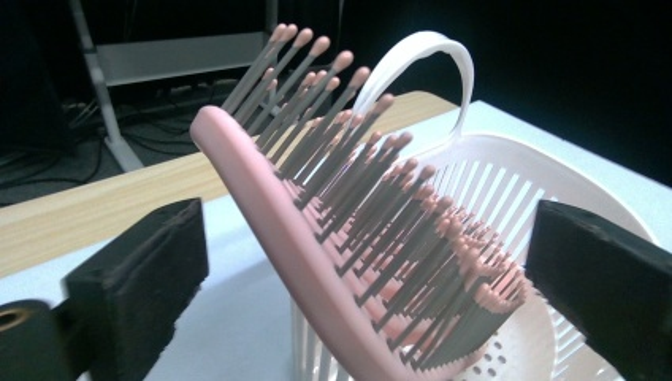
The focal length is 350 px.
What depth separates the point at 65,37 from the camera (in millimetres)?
1442

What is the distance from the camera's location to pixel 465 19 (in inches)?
49.12

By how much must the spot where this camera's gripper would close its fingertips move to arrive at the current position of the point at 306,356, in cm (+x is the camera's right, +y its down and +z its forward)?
(-2.2, 6.0, 2.6)

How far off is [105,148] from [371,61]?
1.185m

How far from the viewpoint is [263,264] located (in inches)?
9.14

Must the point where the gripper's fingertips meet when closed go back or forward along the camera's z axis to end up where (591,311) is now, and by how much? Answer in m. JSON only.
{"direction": "back", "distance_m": 0.039}

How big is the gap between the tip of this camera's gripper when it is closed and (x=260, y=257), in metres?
0.142

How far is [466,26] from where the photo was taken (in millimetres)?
1250

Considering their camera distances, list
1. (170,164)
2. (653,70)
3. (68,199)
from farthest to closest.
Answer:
(653,70) → (170,164) → (68,199)

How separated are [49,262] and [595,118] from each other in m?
1.226

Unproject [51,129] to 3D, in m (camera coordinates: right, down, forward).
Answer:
(-0.965, -0.208, 1.156)

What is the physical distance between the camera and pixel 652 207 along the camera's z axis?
1.136ft

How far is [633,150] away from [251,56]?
5.005 ft

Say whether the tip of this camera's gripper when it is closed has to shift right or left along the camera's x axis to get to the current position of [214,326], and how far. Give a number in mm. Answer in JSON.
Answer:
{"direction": "left", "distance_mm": 79}

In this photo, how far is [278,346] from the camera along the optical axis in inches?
7.49

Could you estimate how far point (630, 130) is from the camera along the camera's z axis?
929mm

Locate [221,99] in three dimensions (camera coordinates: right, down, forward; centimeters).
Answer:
(-62.6, -49.7, 186.6)

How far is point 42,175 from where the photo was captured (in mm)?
1253

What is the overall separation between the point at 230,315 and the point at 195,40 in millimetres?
1535

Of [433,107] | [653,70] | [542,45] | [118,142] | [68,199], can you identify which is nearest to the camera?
[68,199]

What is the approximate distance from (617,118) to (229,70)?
1793 mm

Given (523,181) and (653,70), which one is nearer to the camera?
(523,181)

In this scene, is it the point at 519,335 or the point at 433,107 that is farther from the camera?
the point at 433,107

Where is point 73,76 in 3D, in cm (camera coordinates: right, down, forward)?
(-118.2, -51.2, 153.6)

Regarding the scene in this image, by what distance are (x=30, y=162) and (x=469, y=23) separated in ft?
5.643

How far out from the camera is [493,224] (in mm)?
224

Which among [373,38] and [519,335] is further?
[373,38]
